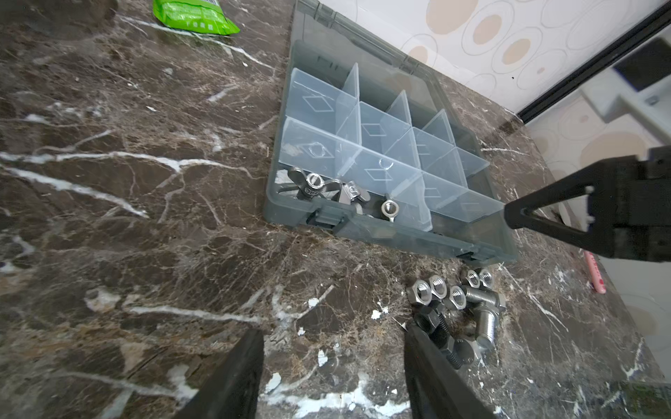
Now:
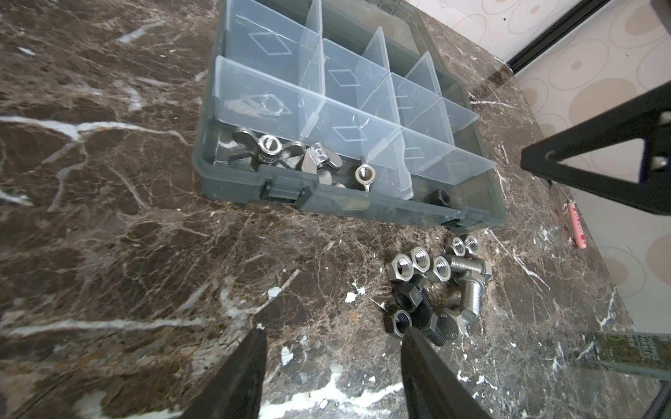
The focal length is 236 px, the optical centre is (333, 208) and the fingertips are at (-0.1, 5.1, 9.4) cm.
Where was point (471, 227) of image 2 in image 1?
[485, 261]
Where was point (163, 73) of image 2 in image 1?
[236, 124]
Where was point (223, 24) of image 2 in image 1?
[287, 90]
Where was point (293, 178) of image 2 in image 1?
[336, 208]
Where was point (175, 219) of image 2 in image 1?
[242, 235]
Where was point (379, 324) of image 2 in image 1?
[401, 341]
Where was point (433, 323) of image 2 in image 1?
[450, 345]
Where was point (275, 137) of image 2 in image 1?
[318, 175]
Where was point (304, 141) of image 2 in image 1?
[340, 179]
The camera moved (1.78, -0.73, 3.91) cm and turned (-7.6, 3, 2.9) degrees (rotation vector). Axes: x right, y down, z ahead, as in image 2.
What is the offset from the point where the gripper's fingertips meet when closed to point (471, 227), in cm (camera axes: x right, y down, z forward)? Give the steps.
Same point in image 1: (485, 261)
Lens distortion: small
Corrected for the turn = (485, 261) rotated by (7.6, -3, -2.9) degrees = (467, 221)
Disparity in y = 221 - 227 = -6 px, too small to triangulate
Depth ~ 26.8 cm
Right of the camera ~ 15.8 cm
Down from the camera ~ 2.0 cm
From the fingertips = (right, down, depth) - fingertips = (15.8, 2.0, 26.8) - (-0.1, 5.1, 9.4) = (15.9, -3.1, 17.4) cm
Between the fingers? no
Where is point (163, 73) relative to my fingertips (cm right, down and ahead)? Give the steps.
Same point in image 1: (236, 124)
Lens distortion: small
Corrected for the turn = (236, 124) rotated by (7.6, -3, -2.9) degrees = (210, 90)
Disparity in x = 210 - 163 = 47 px
Pixels from centre = 210 - 333 = -123 px
Depth = (focal length * move right - pixels from centre * move ahead) / disparity = (236 * 1.78 - (-123) * 3.91) / 47 = (420.08 - (-480.93)) / 47 = 901.01 / 47 = 19.2 cm
Right of the camera ~ -13.9 cm
Down from the camera ~ -10.3 cm
From the fingertips = (right, down, depth) - fingertips = (-13.9, -10.3, 19.2) - (-0.1, 5.1, 9.4) = (-13.8, -15.4, 9.8) cm
Between the fingers? no
